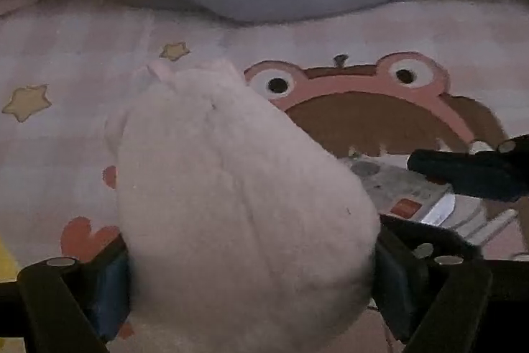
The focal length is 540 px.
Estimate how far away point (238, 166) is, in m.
0.123
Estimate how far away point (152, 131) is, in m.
0.134
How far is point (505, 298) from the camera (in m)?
0.085
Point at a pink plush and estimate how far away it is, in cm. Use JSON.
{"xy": [250, 234], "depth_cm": 11.7}
